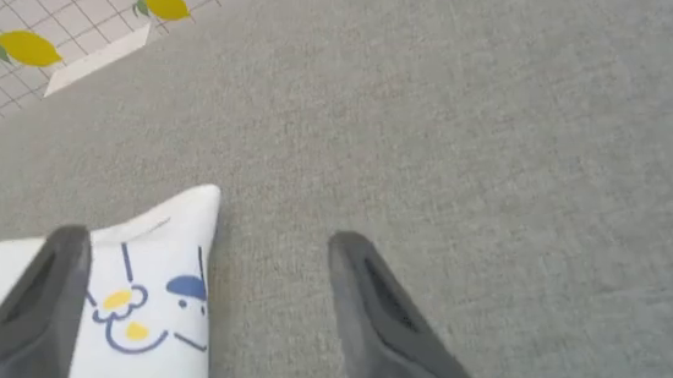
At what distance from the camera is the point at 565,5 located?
22.2 cm

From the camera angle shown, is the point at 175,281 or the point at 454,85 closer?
the point at 175,281

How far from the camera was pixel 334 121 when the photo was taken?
234mm

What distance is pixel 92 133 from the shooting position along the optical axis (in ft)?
1.05

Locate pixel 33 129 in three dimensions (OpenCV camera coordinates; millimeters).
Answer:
(-197, -40, 365)

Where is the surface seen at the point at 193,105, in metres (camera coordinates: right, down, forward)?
(-0.069, -0.041, 0.289)

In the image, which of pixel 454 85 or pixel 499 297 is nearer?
pixel 499 297

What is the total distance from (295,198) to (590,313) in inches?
3.83

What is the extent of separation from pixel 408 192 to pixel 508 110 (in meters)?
0.04

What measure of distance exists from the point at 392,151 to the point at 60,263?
139mm

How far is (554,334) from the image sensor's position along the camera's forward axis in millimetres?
154

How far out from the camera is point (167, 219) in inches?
8.19

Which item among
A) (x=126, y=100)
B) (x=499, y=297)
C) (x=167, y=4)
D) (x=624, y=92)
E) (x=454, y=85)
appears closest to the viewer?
(x=499, y=297)

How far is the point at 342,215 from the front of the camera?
0.665 feet

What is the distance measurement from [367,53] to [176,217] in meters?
0.10

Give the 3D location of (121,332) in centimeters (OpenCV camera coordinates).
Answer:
(-6.2, 4.3, 16.9)

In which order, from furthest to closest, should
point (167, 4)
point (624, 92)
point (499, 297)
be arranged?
point (167, 4), point (624, 92), point (499, 297)

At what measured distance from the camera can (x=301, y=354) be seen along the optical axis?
0.18 metres

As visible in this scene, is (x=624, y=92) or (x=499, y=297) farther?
(x=624, y=92)

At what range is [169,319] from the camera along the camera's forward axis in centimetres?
17.2

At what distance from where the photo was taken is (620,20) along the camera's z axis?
0.21m

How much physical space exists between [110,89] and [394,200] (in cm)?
22.3

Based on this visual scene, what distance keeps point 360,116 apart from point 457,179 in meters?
0.05
